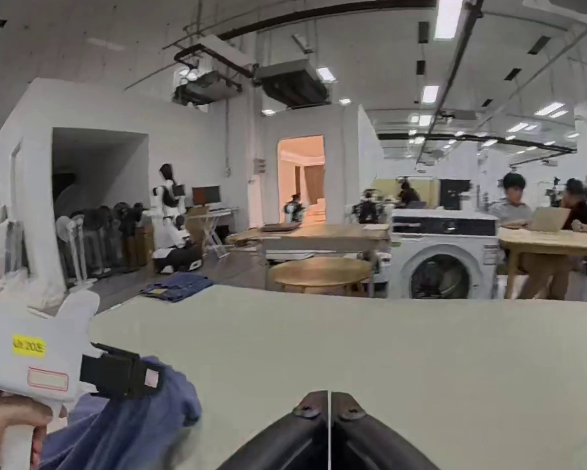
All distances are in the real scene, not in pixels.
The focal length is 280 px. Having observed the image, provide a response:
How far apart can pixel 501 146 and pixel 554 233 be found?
660.7 cm

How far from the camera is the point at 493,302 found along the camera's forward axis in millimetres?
838

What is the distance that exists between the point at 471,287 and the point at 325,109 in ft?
19.06

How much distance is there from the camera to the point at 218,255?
4902 millimetres

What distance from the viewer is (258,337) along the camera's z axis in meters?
0.76

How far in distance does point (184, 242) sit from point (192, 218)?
41.10 inches

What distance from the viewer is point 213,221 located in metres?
5.09

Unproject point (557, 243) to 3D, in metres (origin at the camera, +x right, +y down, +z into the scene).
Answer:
(1.392, -0.003, 1.051)

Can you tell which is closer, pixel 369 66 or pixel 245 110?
pixel 245 110

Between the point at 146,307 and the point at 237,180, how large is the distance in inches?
219.23

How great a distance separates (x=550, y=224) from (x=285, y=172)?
588.9 cm

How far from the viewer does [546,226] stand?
140.7cm

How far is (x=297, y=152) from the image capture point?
261.31 inches

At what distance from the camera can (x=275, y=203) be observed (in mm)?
6769

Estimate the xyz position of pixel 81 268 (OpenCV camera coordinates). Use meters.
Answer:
(-3.190, 0.386, 3.470)

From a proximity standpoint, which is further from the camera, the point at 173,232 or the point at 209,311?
the point at 173,232

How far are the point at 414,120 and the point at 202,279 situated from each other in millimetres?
7821

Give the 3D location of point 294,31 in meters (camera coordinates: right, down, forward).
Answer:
(-0.116, -4.909, 5.723)

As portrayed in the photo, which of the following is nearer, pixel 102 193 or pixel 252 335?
pixel 252 335

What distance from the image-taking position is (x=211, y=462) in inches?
12.94

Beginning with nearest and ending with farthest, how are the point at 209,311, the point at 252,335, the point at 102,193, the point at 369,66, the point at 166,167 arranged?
the point at 252,335 < the point at 209,311 < the point at 166,167 < the point at 102,193 < the point at 369,66

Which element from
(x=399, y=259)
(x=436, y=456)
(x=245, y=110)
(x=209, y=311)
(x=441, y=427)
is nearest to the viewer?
(x=436, y=456)

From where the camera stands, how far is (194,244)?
12.899 ft
